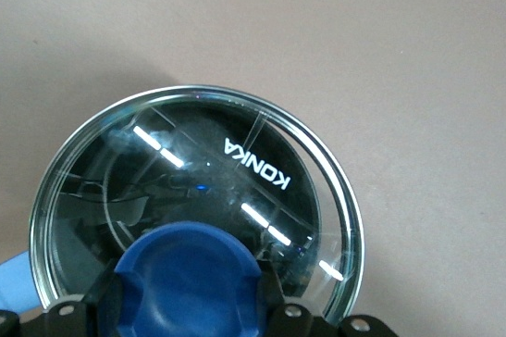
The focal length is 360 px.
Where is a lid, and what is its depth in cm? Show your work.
Position in the image: (215, 156)
Edge pixels: (39, 191), (357, 209)
Size in pixels = sqrt((357 - 39)^2 + (209 - 191)^2) = 319 px
True size ≈ 15.9 cm
Distance = focal length * true size / size in pixels = 360 * 15.9 / 319 = 17.9 cm
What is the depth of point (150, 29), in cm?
28.8
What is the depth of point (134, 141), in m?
0.182
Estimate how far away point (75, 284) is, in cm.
18.9
